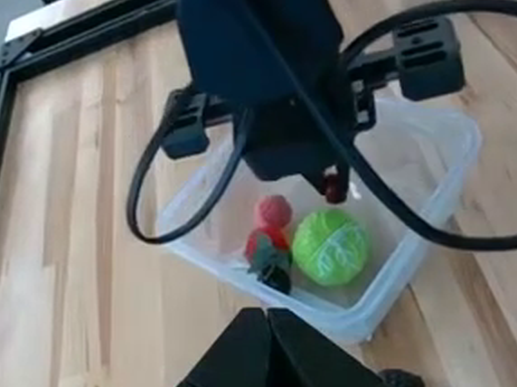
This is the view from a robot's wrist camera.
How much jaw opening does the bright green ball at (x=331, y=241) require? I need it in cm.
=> 5.1 cm
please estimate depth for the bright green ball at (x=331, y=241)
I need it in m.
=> 0.389 m
